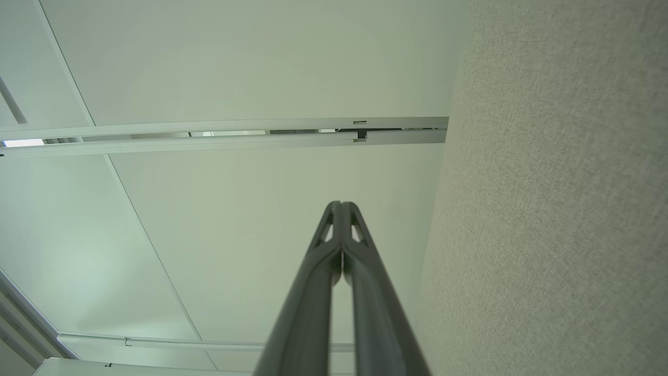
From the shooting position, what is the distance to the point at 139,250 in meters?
0.66

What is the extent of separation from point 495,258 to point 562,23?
0.535ft

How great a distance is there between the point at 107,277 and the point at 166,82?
592 mm

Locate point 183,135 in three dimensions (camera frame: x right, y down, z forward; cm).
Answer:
(-29.2, -10.1, 49.4)

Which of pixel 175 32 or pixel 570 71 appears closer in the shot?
pixel 570 71

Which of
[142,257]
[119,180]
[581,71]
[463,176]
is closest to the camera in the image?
[581,71]

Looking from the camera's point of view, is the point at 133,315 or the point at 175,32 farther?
the point at 133,315

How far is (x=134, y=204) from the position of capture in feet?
1.93

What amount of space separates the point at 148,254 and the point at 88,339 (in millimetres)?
515

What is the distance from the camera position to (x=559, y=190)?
0.475 ft

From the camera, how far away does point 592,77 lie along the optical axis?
0.402 feet

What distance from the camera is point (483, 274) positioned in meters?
0.22

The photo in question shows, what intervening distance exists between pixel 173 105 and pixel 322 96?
0.914ft

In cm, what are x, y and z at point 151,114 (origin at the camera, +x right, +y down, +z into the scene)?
(-34.5, -13.7, 47.6)

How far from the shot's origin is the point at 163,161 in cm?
52.7

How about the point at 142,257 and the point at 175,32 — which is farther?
the point at 142,257

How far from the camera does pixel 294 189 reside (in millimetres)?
537

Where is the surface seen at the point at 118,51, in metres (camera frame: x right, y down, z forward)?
(-0.366, -0.230, 0.420)

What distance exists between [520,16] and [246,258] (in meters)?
0.65

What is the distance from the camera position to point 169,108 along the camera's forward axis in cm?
47.1

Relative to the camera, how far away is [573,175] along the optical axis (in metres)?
0.14

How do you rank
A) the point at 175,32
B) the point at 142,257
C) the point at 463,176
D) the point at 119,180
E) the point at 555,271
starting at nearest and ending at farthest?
the point at 555,271 < the point at 463,176 < the point at 175,32 < the point at 119,180 < the point at 142,257

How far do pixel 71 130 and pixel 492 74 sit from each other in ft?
2.39
